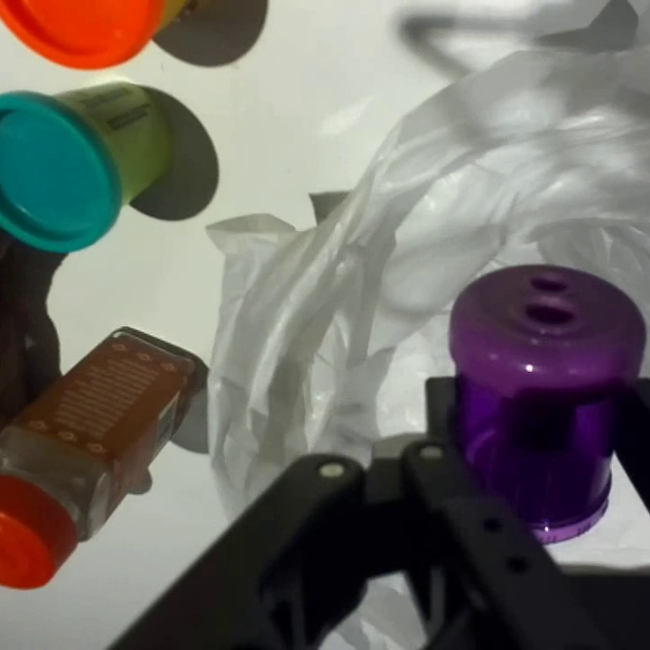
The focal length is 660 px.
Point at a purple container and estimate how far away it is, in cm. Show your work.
Position in the image: (545, 397)
Endpoints: (458, 380), (612, 420)
Span in the image = sqrt((612 - 458)^2 + (420 - 380)^2) = 159 px
True span ≈ 3.6 cm
Distance = focal length * true span / span in the image = 660 * 3.6 / 159 = 14.9 cm
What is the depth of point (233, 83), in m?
0.23
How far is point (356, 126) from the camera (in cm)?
23.5
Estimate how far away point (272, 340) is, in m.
0.20
